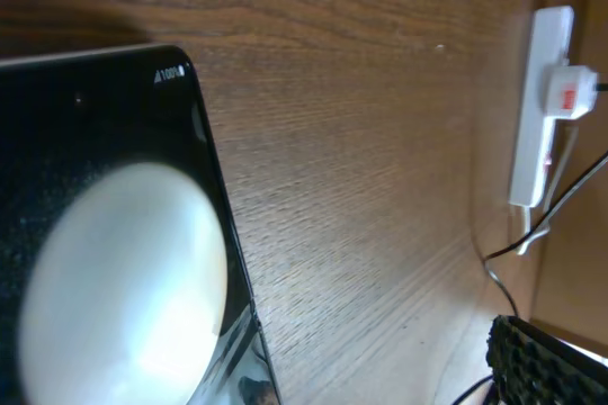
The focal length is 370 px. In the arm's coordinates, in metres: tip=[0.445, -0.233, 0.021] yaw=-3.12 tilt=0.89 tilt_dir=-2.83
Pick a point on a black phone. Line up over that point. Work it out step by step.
Black phone: pixel (74, 114)
Where the gripper would land: (232, 286)
Offset right in the image: about -0.044 m
Offset up in the image: about 0.055 m
Image right, in the arm's axes = (cos(yaw), sin(yaw)) = (cos(-3.12), sin(-3.12)) = (-1.000, -0.022)
Image up, in the arm's axes = (-sin(yaw), cos(yaw)) = (0.022, -1.000)
Move = offset right * image right + offset up * image up = -0.044 * (-1.000, -0.022) + 0.055 * (0.022, -1.000) = (0.045, -0.054) m
New position = tip + move = (0.445, -0.233) + (0.045, -0.054) = (0.490, -0.287) m
Distance to move = sqrt(0.045^2 + (-0.054)^2) = 0.070 m
Lined up to begin with (within 0.02 m)? 0.070 >= 0.02, so no
